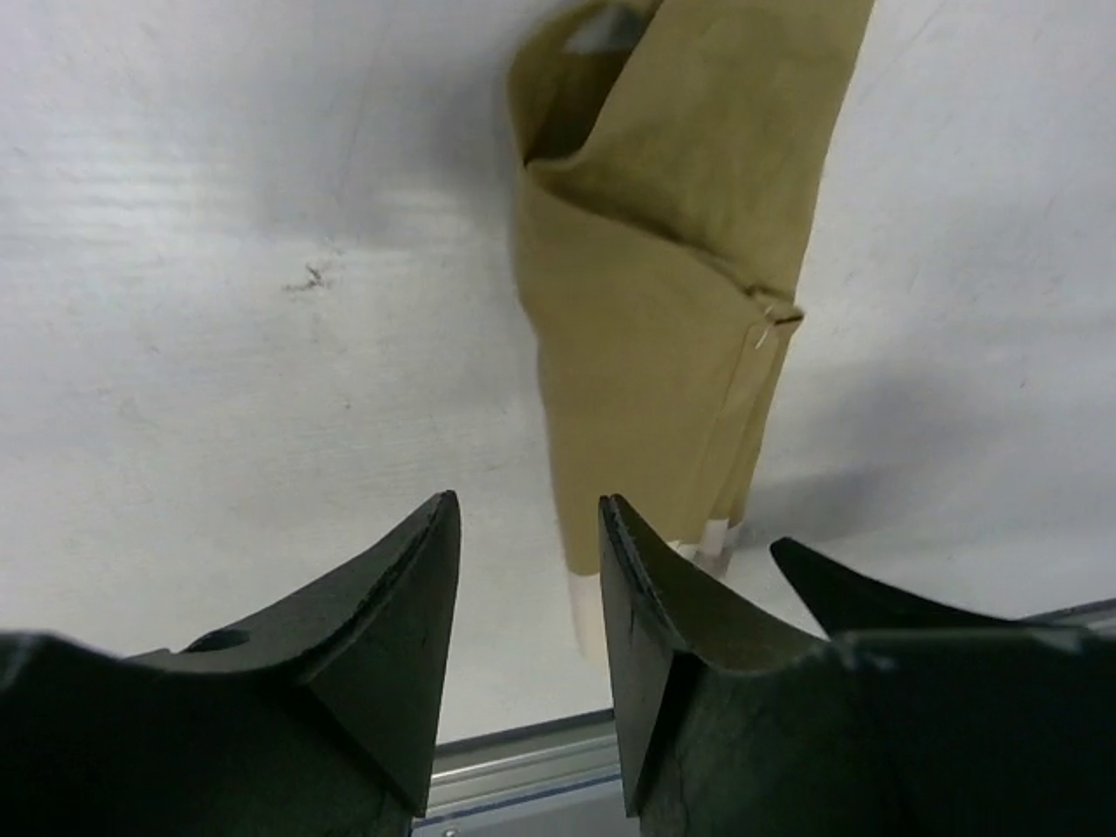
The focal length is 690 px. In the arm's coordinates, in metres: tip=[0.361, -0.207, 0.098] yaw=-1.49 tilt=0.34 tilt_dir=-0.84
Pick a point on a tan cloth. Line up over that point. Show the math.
Tan cloth: pixel (672, 152)
Going straight down, the gripper lands at: (467, 316)
Error right in the image ≈ 0.060 m
Error up in the image ≈ 0.046 m
Image right, in the arm's axes = (cos(yaw), sin(yaw)) = (cos(-1.49), sin(-1.49)) = (0.081, -0.997)
Image up, in the arm's axes = (-sin(yaw), cos(yaw)) = (0.997, 0.081)
Move = error right * image right + error up * image up = 0.060 * (0.081, -0.997) + 0.046 * (0.997, 0.081) = (0.051, -0.056) m
Target = tip + move = (0.361, -0.207) + (0.051, -0.056) = (0.412, -0.263) m
Length of the move = sqrt(0.051^2 + (-0.056)^2) = 0.076 m
Lined up before the move (within 0.02 m)? 0.076 >= 0.02, so no
